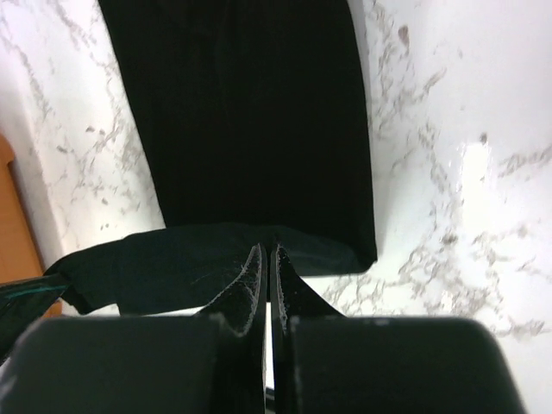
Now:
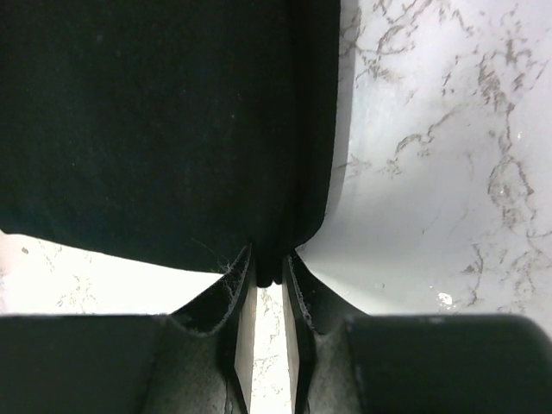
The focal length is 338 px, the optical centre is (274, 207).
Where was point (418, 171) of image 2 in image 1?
[402, 174]
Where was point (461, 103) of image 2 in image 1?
[414, 146]
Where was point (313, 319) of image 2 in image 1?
on the gripper
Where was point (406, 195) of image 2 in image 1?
[399, 185]
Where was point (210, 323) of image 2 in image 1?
on the gripper
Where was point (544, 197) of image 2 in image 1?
[451, 177]
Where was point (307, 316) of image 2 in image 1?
on the gripper
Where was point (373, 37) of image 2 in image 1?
[377, 125]
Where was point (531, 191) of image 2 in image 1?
[446, 176]
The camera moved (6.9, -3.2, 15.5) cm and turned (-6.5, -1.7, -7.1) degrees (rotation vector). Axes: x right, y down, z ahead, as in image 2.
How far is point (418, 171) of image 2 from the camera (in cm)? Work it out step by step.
Match in image 1: (402, 174)
Lens distortion: small
Corrected for the turn = (402, 174) rotated by (6.5, 1.7, 7.1) degrees = (421, 151)
Shift in y = 151 − 171 = -20 px
Pixels from centre = 151 − 207 = -56 px
Depth = (focal length × move down − pixels from centre × move ahead) / shift = (338 × (-3.2) − (-56) × 15.5) / (-20) = (-1081.6 − (-868)) / (-20) = -213.6 / (-20) = 10.7 cm
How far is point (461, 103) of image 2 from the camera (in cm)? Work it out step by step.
Match in image 1: (414, 146)
Lens distortion: small
Corrected for the turn = (414, 146) rotated by (6.5, 1.7, 7.1) degrees = (439, 124)
Shift in x = 439 − 461 = -22 px
Pixels from centre = 439 − 274 = 165 px
Depth = (focal length × move right − pixels from centre × move ahead) / shift = (338 × 6.9 − 165 × 15.5) / (-22) = (2332.2 − 2557.5) / (-22) = -225.3 / (-22) = 10.2 cm
